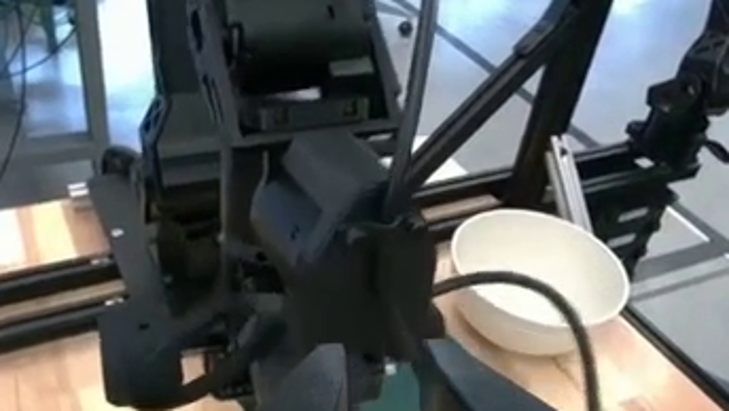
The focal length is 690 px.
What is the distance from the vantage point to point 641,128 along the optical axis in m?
0.885

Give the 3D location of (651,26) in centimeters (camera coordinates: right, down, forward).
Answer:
(149.9, -93.5, 377.9)

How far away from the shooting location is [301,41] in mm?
284

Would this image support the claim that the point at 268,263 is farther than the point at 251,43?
Yes

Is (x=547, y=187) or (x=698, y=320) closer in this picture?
(x=547, y=187)

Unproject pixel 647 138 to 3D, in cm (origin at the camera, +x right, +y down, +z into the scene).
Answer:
(34.5, -8.1, 87.4)

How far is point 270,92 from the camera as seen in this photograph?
0.953 feet

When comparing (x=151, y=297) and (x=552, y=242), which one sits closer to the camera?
(x=151, y=297)

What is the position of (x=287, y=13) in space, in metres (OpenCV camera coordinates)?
(-0.032, -0.078, 0.284)

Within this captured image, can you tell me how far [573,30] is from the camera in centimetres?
63.0

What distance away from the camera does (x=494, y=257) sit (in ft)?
2.100

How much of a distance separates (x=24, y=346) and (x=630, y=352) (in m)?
0.522

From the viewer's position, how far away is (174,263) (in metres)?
0.579

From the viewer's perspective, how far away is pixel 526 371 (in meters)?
0.586

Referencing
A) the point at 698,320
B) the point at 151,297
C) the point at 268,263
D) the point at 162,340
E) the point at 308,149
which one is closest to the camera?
the point at 308,149

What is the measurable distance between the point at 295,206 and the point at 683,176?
2.403 ft

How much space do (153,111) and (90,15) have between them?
51.15 inches

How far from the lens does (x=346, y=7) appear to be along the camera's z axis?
0.295 m

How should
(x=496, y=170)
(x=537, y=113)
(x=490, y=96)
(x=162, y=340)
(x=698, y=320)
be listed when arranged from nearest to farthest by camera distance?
(x=162, y=340) < (x=490, y=96) < (x=537, y=113) < (x=496, y=170) < (x=698, y=320)

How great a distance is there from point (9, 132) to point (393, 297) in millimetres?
2015

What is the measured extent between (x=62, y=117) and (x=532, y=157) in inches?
68.09

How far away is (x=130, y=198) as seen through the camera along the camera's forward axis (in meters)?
0.665

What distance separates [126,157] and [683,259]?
1.910 metres
